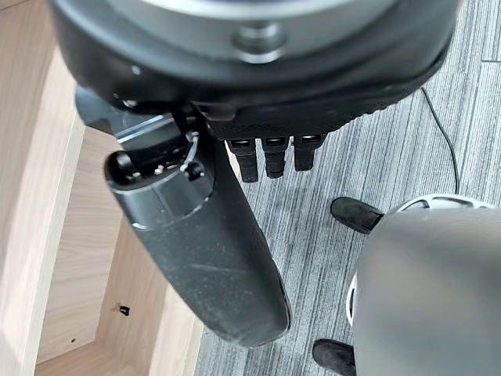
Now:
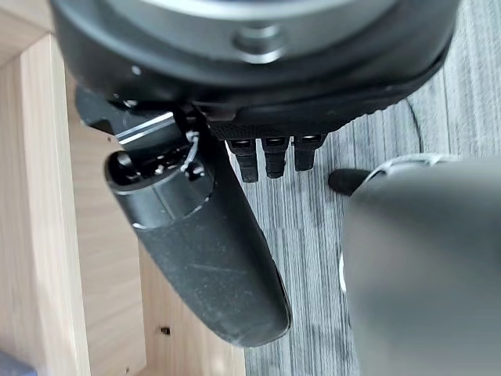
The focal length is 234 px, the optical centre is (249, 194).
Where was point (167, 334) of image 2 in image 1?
[126, 313]
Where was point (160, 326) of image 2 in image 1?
[120, 304]
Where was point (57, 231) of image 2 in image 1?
[49, 175]
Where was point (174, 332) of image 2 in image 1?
[133, 313]
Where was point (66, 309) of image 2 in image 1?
[34, 259]
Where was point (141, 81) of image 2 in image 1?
on the gripper
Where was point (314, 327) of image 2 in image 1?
[275, 344]
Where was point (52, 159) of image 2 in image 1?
[67, 100]
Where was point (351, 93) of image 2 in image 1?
on the gripper
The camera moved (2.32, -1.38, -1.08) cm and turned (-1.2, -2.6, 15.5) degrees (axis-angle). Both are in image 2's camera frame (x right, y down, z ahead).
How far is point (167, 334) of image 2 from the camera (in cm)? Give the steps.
Same point in image 1: (126, 313)
Lens distortion: small
With the camera's turn undone = (126, 313) rotated by (1.2, 2.6, -15.5) degrees = (175, 331)
Disparity in x = 175 - 167 = 8 px, too small to triangulate
Depth: about 67.4 cm
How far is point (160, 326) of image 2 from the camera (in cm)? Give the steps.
Same point in image 1: (120, 304)
Lens distortion: small
With the camera's turn undone = (120, 304) rotated by (1.2, 2.6, -15.5) degrees = (167, 324)
Disparity in x = 167 - 160 = 7 px, too small to triangulate
Depth: about 67.9 cm
